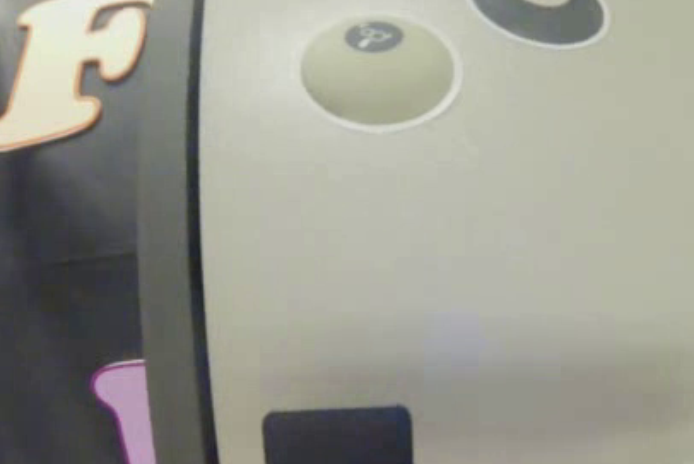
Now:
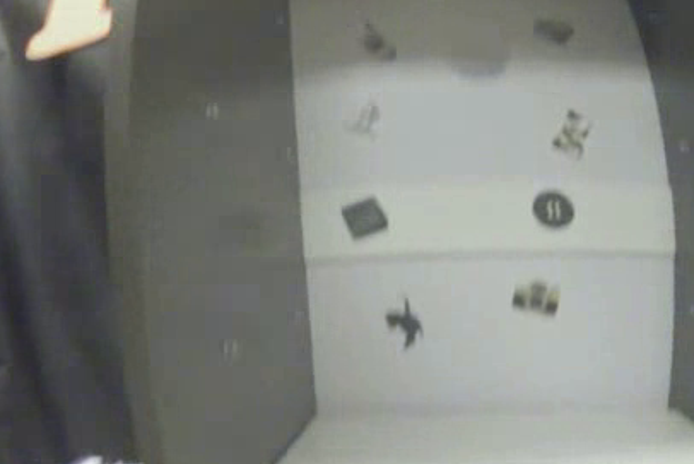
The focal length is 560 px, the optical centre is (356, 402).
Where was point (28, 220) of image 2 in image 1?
out of view
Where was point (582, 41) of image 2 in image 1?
hidden
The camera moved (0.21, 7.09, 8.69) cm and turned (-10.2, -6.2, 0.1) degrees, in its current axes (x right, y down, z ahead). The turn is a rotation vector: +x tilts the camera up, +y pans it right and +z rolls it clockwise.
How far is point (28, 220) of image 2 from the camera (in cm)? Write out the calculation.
In image 1: out of view, so can't triangulate
Estimated depth ≈ 58.6 cm
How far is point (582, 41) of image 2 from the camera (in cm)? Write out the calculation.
In image 1: hidden, so can't triangulate
Estimated depth ≈ 36.5 cm
